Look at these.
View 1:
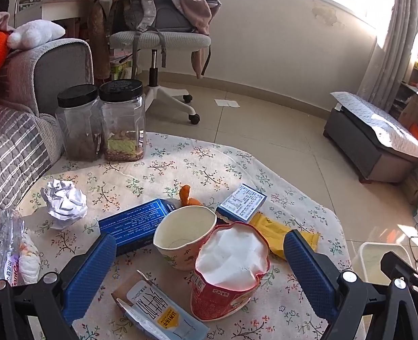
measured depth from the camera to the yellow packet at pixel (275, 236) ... 33 cm.
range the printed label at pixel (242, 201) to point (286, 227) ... 10 cm.
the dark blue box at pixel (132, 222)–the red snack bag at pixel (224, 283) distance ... 16 cm.
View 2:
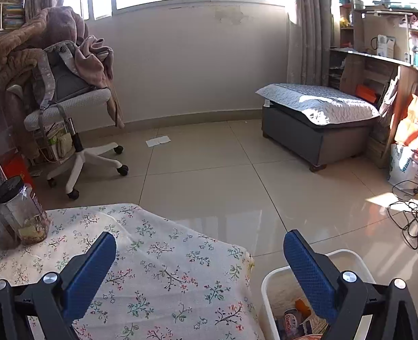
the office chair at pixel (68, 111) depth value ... 76 cm.
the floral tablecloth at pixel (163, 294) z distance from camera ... 29 cm.
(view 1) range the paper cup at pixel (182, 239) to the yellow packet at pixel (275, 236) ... 17 cm.
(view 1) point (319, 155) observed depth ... 113 cm.
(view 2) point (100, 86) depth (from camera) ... 88 cm.
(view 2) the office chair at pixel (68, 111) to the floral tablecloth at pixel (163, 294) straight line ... 86 cm.
